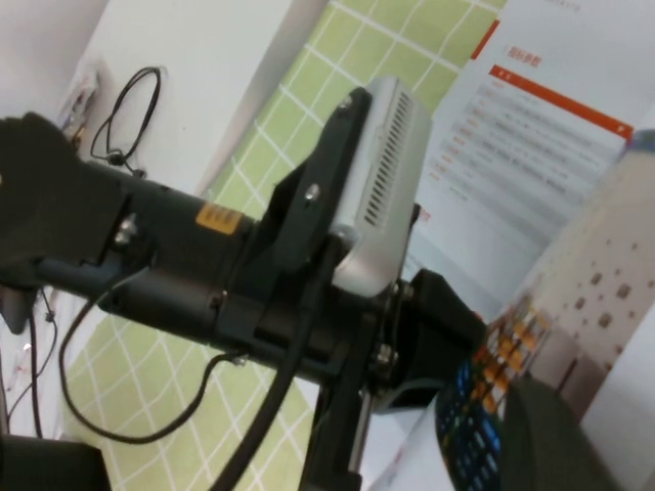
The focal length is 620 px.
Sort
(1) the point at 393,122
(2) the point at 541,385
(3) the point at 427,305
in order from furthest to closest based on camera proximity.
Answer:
(3) the point at 427,305 > (1) the point at 393,122 > (2) the point at 541,385

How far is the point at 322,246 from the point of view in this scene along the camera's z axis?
17.6cm

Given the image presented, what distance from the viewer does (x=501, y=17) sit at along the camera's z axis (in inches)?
14.39

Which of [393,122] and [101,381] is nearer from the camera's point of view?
[393,122]

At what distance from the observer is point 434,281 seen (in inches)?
9.93

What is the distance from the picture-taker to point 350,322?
0.228 metres

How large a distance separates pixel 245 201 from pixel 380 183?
0.361m

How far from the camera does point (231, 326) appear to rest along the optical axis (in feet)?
0.747

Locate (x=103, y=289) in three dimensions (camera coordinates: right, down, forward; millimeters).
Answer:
(-85, 12, 239)

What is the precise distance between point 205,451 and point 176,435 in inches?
1.81

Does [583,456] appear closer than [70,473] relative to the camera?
Yes

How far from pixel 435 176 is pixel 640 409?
27.6 cm

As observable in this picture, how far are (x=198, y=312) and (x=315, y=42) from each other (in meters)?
0.359

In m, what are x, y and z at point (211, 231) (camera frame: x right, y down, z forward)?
(-0.044, -0.011, 0.239)

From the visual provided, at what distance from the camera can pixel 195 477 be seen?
1.498ft

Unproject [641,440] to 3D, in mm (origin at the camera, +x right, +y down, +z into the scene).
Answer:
(51, 29, 101)

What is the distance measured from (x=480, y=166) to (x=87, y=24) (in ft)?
3.129

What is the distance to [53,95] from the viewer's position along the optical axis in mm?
1102

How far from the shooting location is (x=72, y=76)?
1.103 meters

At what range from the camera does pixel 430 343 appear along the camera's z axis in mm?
242

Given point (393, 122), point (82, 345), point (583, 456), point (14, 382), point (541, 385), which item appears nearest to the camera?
point (583, 456)

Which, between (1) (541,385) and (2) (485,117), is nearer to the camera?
(1) (541,385)

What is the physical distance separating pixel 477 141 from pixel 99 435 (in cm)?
43.3
